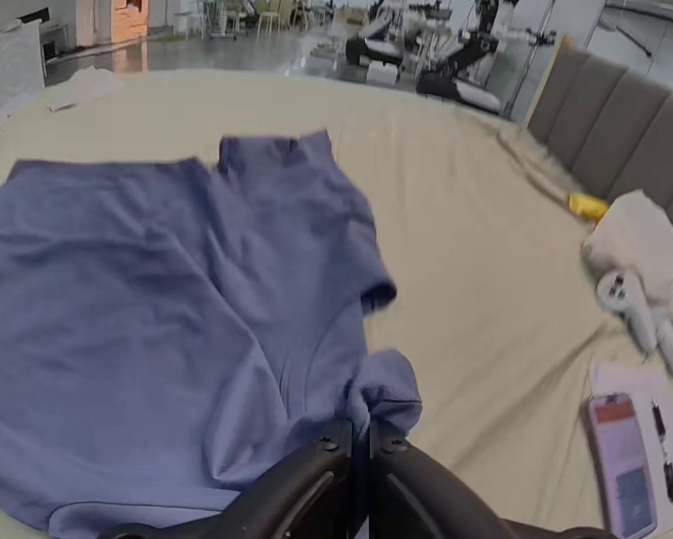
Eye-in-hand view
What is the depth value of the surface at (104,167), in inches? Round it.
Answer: Roughly 14 inches from the viewpoint.
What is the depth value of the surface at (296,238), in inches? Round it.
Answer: Roughly 13 inches from the viewpoint.
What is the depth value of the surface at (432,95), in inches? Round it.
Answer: Roughly 85 inches from the viewpoint.
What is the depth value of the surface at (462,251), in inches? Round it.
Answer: Roughly 14 inches from the viewpoint.
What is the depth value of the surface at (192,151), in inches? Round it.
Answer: Roughly 17 inches from the viewpoint.
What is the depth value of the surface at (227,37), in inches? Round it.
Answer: Roughly 167 inches from the viewpoint.
